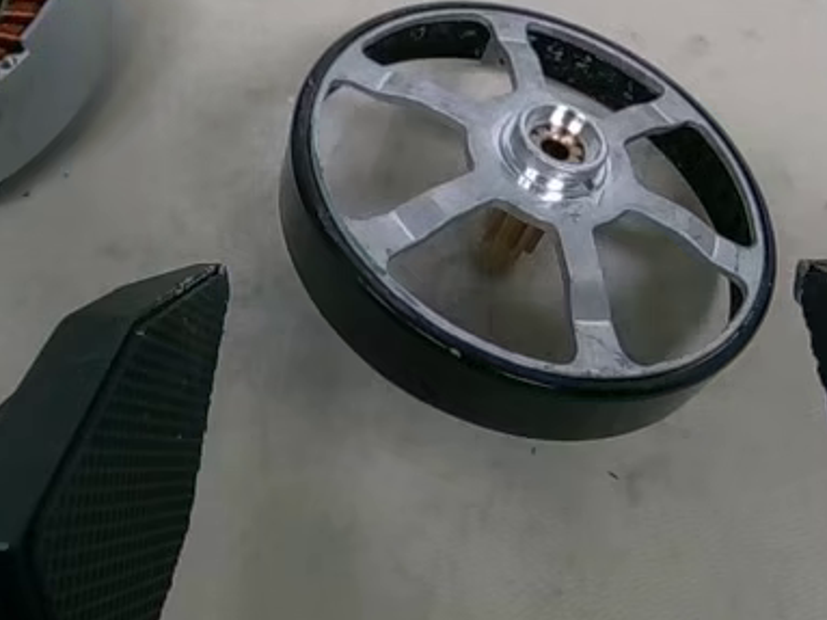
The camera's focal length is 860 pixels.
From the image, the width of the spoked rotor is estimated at 2.9 inches.
